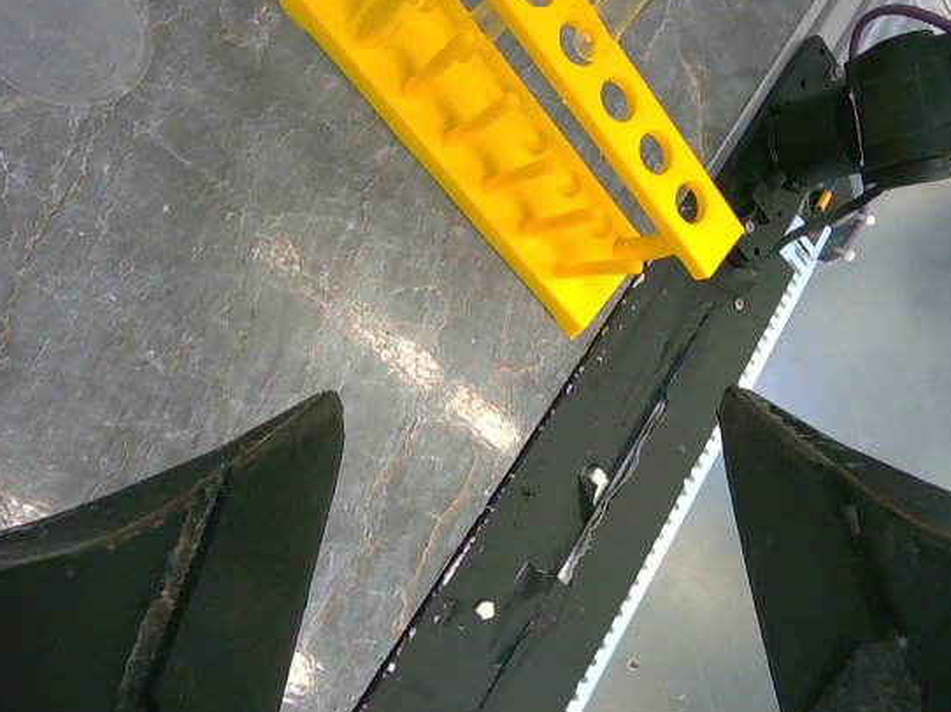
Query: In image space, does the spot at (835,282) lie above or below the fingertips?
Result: The spot at (835,282) appears above the fingertips in the photo.
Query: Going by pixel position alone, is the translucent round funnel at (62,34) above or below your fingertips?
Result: In the picture, the translucent round funnel at (62,34) is above the fingertips.
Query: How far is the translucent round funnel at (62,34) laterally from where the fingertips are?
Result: I'd say 19.7cm to the left.
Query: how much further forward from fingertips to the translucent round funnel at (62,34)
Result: The translucent round funnel at (62,34) is 19.3cm ahead.
